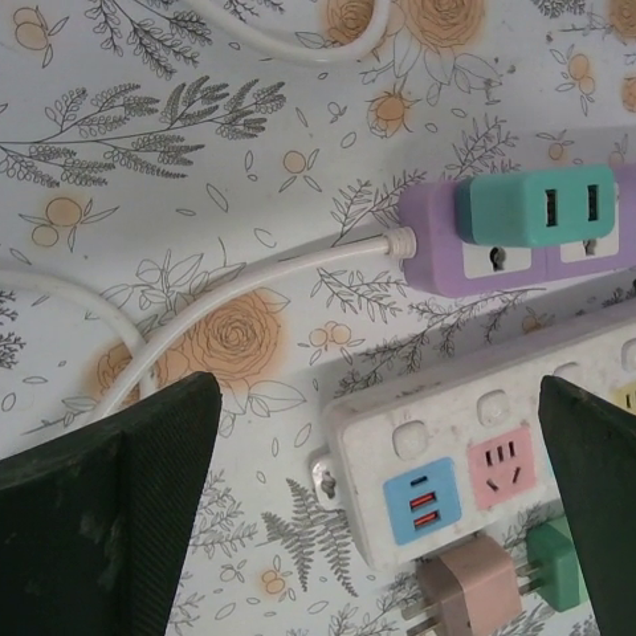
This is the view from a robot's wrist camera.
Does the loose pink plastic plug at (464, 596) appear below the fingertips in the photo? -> Yes.
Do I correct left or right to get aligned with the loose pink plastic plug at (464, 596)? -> Right.
